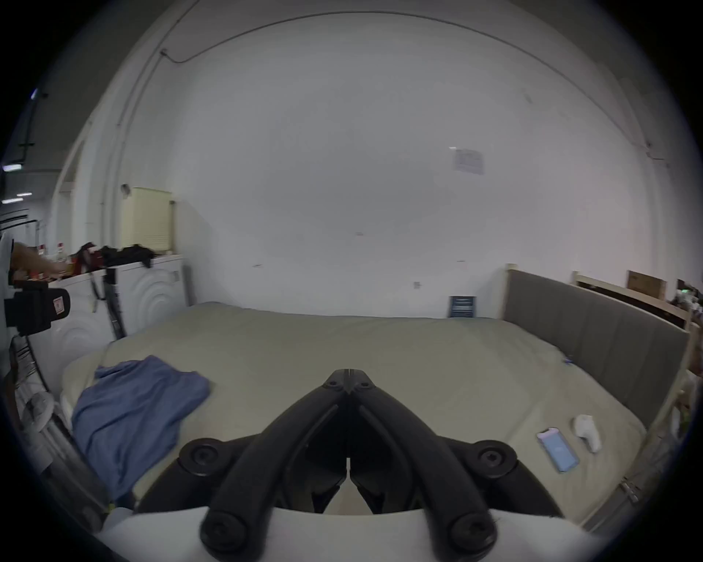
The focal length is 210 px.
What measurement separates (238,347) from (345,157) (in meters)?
1.111

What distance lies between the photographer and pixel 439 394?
49.9 cm

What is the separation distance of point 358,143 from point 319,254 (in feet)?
2.297

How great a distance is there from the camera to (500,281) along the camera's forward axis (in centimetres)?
111.6

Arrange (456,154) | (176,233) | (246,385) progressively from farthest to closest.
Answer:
(176,233) → (456,154) → (246,385)

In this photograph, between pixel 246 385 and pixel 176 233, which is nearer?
pixel 246 385

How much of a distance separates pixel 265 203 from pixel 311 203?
0.967ft

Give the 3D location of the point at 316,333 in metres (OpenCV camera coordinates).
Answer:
(-0.155, 0.233, 0.899)

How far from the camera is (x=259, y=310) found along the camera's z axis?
1.264 m

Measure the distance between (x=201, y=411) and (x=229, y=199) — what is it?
49.07 inches

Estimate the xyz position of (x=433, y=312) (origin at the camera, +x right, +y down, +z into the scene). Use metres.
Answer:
(0.492, 0.188, 1.185)

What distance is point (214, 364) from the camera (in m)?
0.580

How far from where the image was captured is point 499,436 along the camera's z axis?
31.2 cm

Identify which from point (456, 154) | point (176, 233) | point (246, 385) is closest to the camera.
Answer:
point (246, 385)

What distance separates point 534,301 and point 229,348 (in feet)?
4.545

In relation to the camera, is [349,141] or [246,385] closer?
[246,385]

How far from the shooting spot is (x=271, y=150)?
1.079 m

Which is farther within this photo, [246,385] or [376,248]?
[376,248]

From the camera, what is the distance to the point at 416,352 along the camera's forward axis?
29.29 inches

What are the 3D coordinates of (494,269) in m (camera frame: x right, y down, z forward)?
(0.891, -0.078, 1.107)

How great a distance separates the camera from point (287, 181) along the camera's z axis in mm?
1112

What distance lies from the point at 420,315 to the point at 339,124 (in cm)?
125.7

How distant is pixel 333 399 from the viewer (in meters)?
0.078
